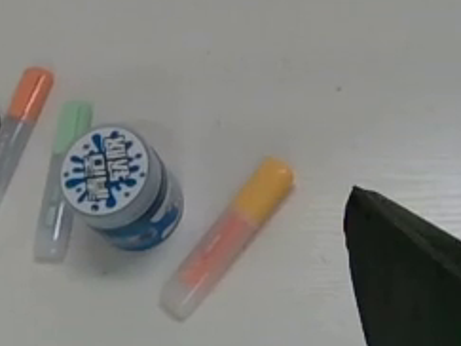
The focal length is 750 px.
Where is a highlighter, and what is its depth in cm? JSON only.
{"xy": [268, 189], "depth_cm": 48.4}
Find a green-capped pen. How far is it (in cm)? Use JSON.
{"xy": [52, 232], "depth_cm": 52.4}
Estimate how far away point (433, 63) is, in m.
0.506
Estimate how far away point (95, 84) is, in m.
0.577
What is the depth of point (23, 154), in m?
0.568
